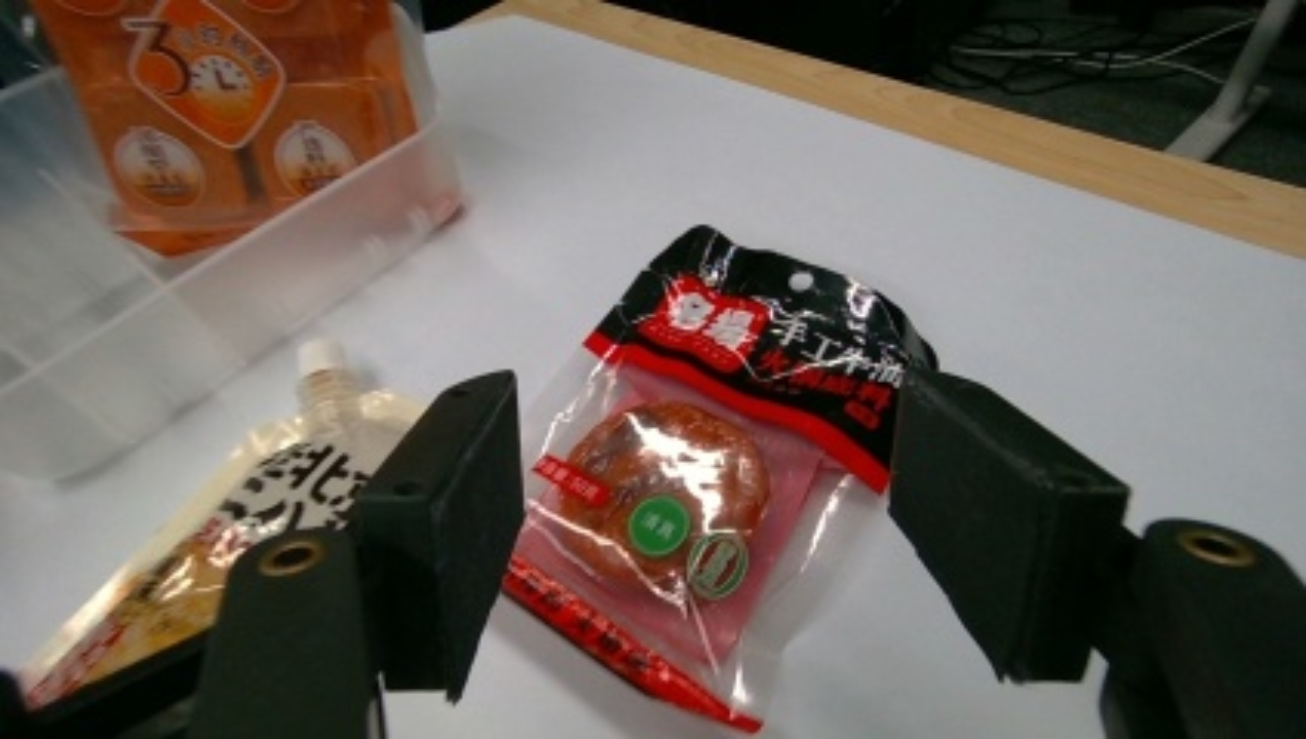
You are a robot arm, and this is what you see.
Grasp planning: width of the packet at [713, 423]? Give it in mm. Number only. -> 116
Work out how far the packet at [713, 423] is from the camera's viewpoint. Give it in mm. Number only. -> 205
